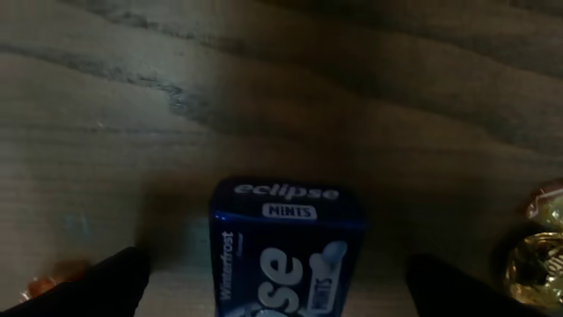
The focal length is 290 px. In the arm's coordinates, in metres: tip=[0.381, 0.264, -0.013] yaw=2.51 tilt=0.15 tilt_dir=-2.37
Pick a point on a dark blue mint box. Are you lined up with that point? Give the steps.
Dark blue mint box: pixel (286, 255)
Going straight down, the gripper lands at: (280, 249)
Error right in the image ≈ 0.001 m
Error up in the image ≈ 0.018 m (as if seen from straight overhead; perspective puts the point's pixel below the landing spot)
Image right, in the arm's axes = (cos(yaw), sin(yaw)) = (cos(2.51), sin(2.51)) = (-0.807, 0.590)
Image up, in the arm's axes = (-sin(yaw), cos(yaw)) = (-0.590, -0.807)
Move = error right · image right + error up · image up = 0.001 · (-0.807, 0.590) + 0.018 · (-0.590, -0.807) = (-0.011, -0.014) m
Goal = tip + move = (0.381, 0.264) + (-0.011, -0.014) = (0.370, 0.250) m
Distance to move = √((-0.011)² + (-0.014)²) = 0.018 m
Lined up (within 0.02 m)? 0.018 < 0.02, so yes
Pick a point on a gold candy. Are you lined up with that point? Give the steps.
Gold candy: pixel (535, 259)
Going straight down, the gripper lands at: (280, 249)
Error right in the image ≈ 0.081 m
Error up in the image ≈ 0.005 m (as if seen from straight overhead; perspective puts the point's pixel below the landing spot)
Image right, in the arm's axes = (cos(yaw), sin(yaw)) = (cos(2.51), sin(2.51)) = (-0.807, 0.590)
Image up, in the arm's axes = (-sin(yaw), cos(yaw)) = (-0.590, -0.807)
Move = error right · image right + error up · image up = 0.081 · (-0.807, 0.590) + 0.005 · (-0.590, -0.807) = (-0.068, 0.044) m
Goal = tip + move = (0.381, 0.264) + (-0.068, 0.044) = (0.313, 0.308) m
Distance to move = √((-0.068)² + 0.044²) = 0.081 m
Lined up (within 0.02 m)? 0.081 ≥ 0.02, so no
